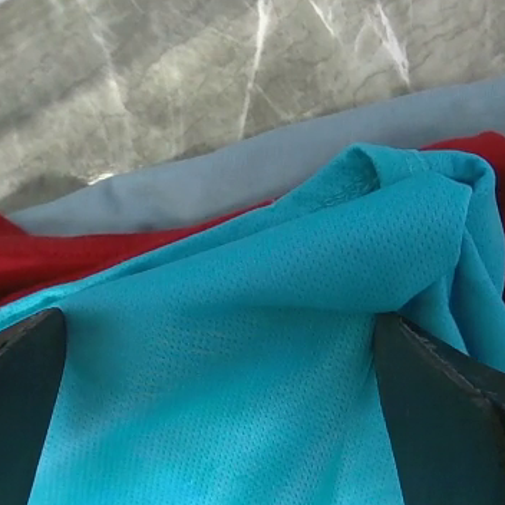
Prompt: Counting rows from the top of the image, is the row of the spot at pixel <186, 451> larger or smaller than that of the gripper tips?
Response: Larger.

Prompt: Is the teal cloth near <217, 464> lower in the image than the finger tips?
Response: Yes.

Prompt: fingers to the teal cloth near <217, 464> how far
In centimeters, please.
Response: Approximately 3.7 centimeters.

